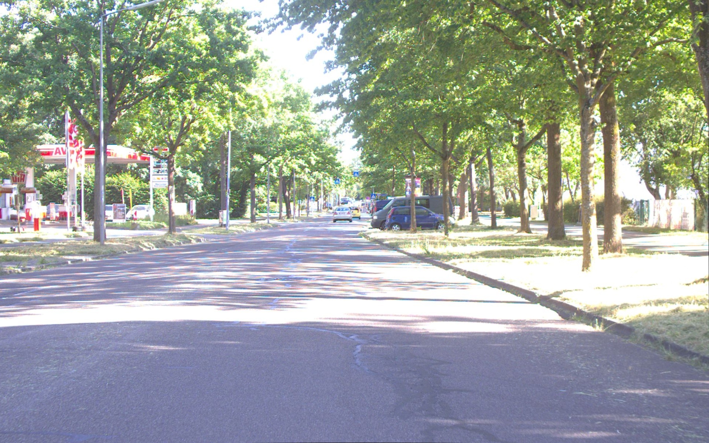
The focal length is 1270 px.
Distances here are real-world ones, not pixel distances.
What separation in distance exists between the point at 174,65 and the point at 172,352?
115ft

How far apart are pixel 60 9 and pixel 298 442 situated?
40675mm

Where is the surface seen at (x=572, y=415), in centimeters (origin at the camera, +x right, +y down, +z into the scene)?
(163, 146, 935)

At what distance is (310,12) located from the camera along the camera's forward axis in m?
25.1

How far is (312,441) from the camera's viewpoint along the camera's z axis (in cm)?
820

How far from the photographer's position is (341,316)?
1708cm

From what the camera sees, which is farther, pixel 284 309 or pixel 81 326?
pixel 284 309

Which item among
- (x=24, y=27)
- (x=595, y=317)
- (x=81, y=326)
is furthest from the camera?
(x=24, y=27)

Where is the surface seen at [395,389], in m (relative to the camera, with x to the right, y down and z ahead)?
(0.36, 1.42, 10.54)

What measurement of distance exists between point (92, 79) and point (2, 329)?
3321 centimetres

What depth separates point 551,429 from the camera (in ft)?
28.8

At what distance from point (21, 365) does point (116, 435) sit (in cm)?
365

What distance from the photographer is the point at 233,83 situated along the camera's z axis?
52378 mm

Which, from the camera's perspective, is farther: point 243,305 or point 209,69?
point 209,69

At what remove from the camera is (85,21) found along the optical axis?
1804 inches

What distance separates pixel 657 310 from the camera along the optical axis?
54.2 ft

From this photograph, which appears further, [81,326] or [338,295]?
[338,295]

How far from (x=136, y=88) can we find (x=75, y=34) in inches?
151

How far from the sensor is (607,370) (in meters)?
12.0

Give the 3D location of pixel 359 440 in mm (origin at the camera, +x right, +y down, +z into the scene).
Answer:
(44, 1439, 8174)

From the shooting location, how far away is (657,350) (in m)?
13.8

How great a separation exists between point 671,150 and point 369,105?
64.6 ft

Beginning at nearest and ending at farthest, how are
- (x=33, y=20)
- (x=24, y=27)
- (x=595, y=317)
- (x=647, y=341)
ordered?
(x=647, y=341), (x=595, y=317), (x=24, y=27), (x=33, y=20)
